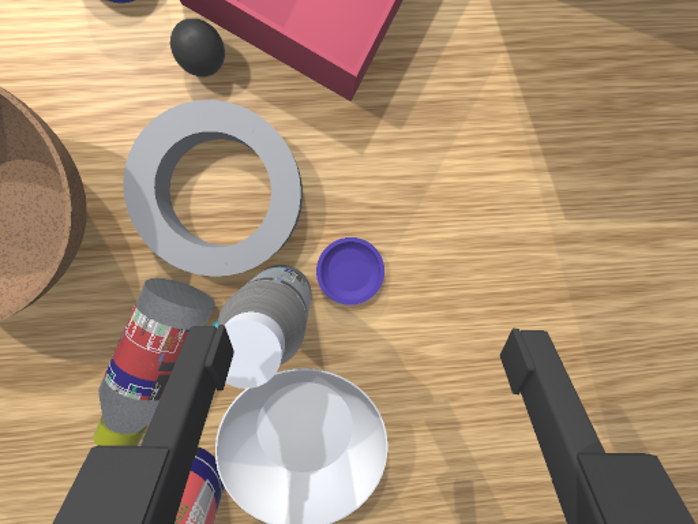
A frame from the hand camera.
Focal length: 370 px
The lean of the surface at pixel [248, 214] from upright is 90°.
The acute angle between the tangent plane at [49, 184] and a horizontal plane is 0°.
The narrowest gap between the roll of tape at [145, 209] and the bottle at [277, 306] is 0.5 cm.
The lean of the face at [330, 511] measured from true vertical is 29°.
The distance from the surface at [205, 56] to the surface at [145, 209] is 10.5 cm.
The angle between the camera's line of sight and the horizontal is 83°.
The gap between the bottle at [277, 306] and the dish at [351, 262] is 0.7 cm.
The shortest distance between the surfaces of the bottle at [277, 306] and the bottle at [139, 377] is 2.1 cm.
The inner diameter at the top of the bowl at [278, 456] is 11.7 cm.
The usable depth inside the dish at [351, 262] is 0.6 cm.
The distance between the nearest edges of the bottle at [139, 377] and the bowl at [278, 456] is 3.9 cm.
